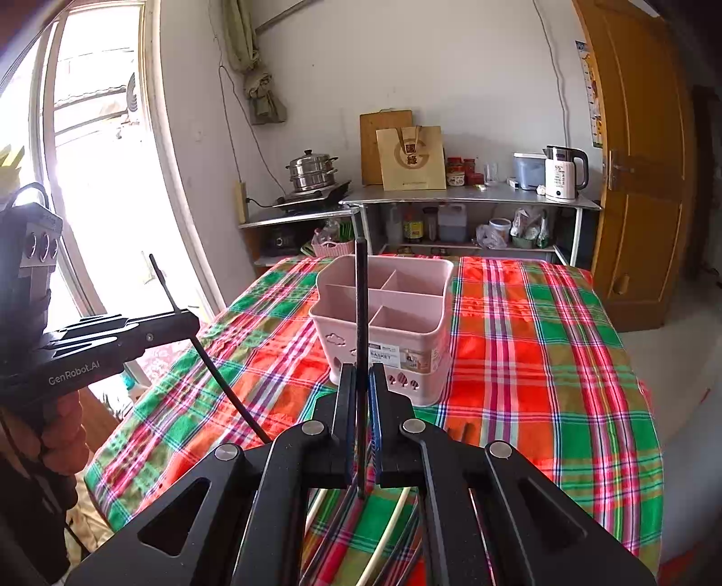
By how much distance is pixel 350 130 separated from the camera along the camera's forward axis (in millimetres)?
1413

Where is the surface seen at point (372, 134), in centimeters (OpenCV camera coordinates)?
(7.6, -94.8, 135.9)

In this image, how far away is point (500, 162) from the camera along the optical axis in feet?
4.034

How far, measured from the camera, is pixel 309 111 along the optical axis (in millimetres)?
1402

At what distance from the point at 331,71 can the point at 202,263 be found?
53.21 inches

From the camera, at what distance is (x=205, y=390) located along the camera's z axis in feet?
1.203

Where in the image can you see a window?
[90,157]

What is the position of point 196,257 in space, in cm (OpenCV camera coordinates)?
(-86.8, -24.3, 129.6)

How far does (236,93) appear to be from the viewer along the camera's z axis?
1172mm

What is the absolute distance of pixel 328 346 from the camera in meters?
0.323

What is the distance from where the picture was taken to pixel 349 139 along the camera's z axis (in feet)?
4.764

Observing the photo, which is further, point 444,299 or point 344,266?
point 344,266

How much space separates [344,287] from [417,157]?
3.644 feet

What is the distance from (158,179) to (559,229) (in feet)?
6.995

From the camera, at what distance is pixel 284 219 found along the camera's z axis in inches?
51.93

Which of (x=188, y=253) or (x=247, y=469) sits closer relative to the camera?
(x=247, y=469)

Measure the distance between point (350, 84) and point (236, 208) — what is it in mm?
993
